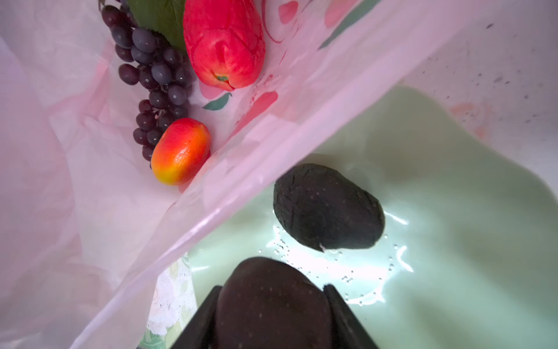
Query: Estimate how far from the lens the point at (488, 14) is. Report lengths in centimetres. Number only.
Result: 13.0
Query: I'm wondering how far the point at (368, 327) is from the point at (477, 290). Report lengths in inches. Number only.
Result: 3.4
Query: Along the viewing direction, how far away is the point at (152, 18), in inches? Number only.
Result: 6.9
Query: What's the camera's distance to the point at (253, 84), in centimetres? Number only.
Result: 19.2
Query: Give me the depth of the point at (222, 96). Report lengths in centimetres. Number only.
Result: 21.1
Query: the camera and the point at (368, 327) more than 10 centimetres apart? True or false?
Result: true
